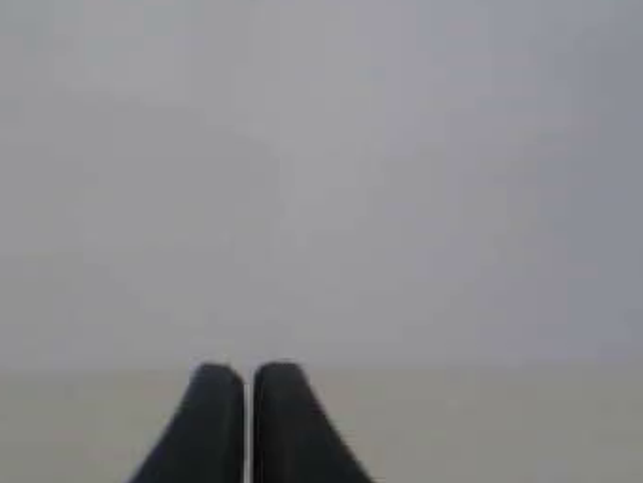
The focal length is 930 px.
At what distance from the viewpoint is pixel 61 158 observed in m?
0.66

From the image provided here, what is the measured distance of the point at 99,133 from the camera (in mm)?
655

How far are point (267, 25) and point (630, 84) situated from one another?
0.837 feet

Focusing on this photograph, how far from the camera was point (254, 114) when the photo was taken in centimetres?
65.7

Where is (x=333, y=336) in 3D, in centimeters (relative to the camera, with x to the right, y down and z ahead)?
(0.9, 7.1, 71.5)

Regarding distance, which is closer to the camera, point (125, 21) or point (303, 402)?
point (303, 402)

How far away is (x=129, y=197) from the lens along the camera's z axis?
672mm

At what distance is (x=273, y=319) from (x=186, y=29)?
0.741 feet

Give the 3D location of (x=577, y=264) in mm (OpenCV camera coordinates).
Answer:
(187, 16, 703)

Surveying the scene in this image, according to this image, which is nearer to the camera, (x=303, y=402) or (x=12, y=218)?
(x=303, y=402)

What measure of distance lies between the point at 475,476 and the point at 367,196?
0.684 ft

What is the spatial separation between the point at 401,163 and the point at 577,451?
221 millimetres

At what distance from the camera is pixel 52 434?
0.63m

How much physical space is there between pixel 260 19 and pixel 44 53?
153 mm

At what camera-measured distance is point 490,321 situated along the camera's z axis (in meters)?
0.71

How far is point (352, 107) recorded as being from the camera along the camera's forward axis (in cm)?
65.6

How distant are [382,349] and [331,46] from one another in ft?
0.77

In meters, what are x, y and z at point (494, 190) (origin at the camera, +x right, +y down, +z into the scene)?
(0.124, -0.037, 0.681)

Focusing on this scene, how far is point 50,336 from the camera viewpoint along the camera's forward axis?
0.70 meters

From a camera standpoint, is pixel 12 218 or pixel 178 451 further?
pixel 12 218

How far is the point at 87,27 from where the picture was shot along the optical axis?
629 mm
